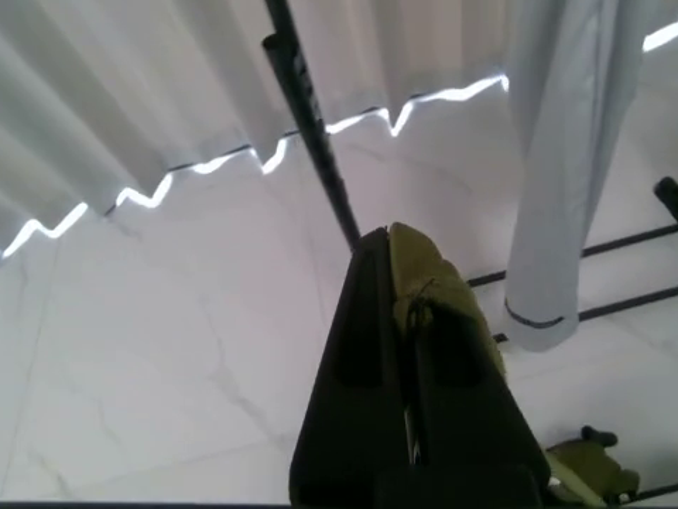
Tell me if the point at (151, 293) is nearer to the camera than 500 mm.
No
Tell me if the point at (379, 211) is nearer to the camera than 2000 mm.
Yes
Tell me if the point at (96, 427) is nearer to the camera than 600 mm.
No
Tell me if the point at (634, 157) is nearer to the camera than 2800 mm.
Yes
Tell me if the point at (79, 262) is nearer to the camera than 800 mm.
No
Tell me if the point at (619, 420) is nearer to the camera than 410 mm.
No
